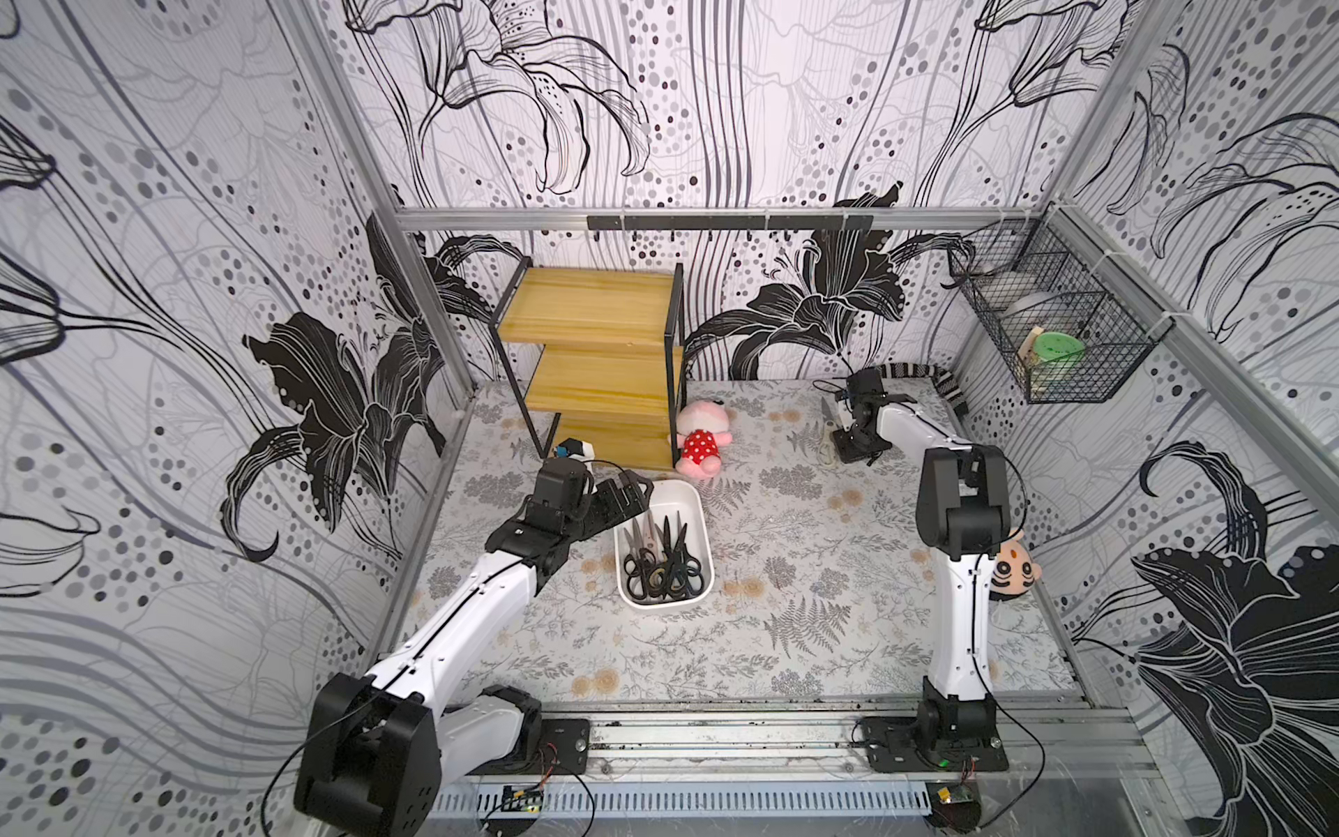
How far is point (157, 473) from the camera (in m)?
0.542
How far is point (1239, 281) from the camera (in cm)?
62.7
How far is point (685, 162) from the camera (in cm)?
88.3
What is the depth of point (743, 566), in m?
0.934
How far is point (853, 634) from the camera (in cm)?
85.8
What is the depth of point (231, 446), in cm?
62.6
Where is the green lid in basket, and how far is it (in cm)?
(1048, 347), 80.9 cm
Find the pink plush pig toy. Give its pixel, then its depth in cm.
(702, 425), 107.2 cm
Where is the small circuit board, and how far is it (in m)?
(531, 801), 0.739 m
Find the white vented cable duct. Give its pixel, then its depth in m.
(474, 801), 0.717 m
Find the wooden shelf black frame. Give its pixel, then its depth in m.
(612, 341), 0.810 m
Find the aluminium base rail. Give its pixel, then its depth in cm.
(1054, 743), 75.2 cm
